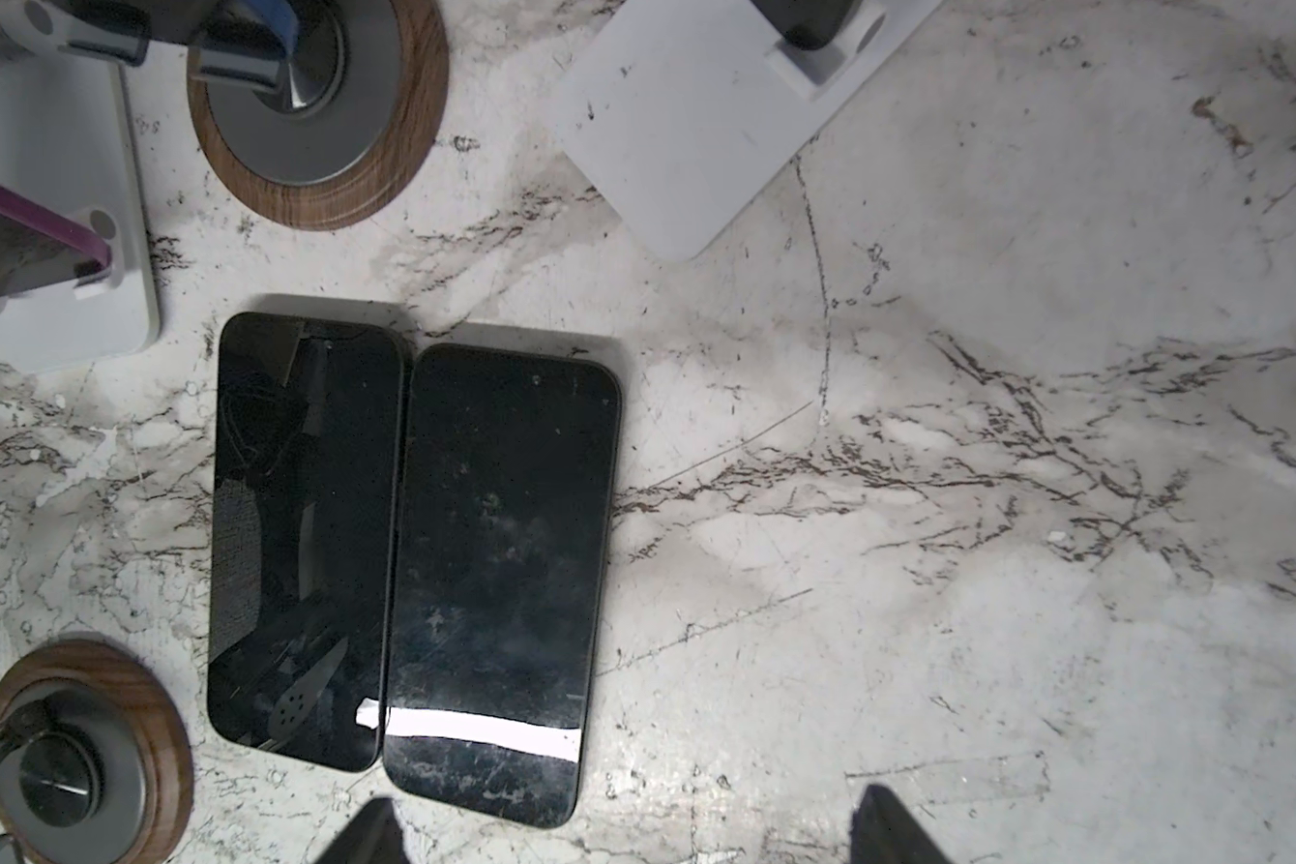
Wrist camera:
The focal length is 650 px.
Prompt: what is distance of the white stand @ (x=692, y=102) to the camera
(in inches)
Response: 7.5 in.

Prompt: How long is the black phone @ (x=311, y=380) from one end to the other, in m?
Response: 0.146 m.

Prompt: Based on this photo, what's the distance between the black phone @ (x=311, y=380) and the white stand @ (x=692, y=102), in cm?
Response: 14.8 cm.

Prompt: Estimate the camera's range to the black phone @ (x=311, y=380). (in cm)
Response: 22.0 cm.

